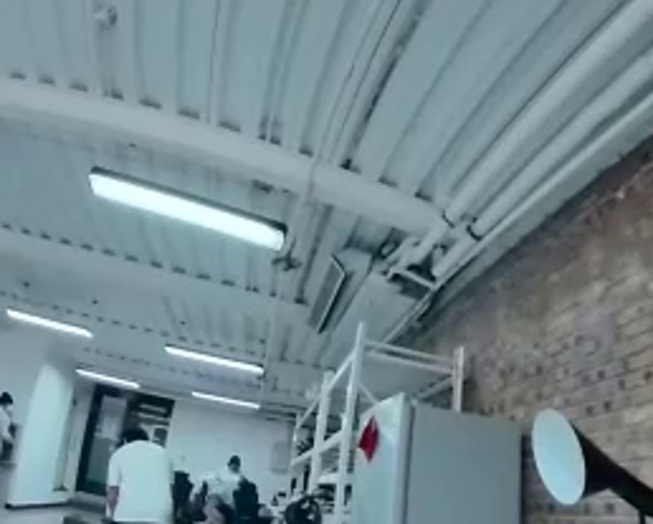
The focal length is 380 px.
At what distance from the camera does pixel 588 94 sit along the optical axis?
1198 millimetres

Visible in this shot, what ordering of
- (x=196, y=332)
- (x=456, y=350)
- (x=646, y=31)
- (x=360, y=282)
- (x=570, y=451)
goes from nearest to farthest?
(x=570, y=451), (x=646, y=31), (x=456, y=350), (x=360, y=282), (x=196, y=332)

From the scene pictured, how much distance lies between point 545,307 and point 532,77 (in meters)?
1.077

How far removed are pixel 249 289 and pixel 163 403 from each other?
2.827 metres

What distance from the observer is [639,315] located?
37.21 inches

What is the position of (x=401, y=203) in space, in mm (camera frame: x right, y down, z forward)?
(426, -354, 2320)

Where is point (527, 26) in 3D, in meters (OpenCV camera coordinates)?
(0.729, -1.039, 1.399)

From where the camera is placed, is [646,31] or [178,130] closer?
[646,31]

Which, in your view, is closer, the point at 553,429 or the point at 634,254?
the point at 553,429

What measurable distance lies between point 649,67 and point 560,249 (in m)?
0.850

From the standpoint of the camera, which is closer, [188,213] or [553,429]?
[553,429]

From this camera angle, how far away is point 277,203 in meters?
2.729

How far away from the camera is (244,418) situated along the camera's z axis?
5567 millimetres

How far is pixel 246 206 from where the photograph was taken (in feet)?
9.278

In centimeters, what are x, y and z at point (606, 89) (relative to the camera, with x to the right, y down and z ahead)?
(92.1, -69.3, 112.1)

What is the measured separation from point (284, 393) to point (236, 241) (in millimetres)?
2663

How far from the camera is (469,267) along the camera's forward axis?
239.7 cm

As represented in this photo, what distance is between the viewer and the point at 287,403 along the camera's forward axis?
201.07 inches

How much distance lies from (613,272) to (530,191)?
588 millimetres

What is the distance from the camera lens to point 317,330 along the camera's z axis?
3.483 meters

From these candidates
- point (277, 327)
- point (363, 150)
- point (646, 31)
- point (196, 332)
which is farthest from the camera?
point (196, 332)

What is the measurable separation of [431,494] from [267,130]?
6.601 ft

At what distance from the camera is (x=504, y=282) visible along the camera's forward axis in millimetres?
1903
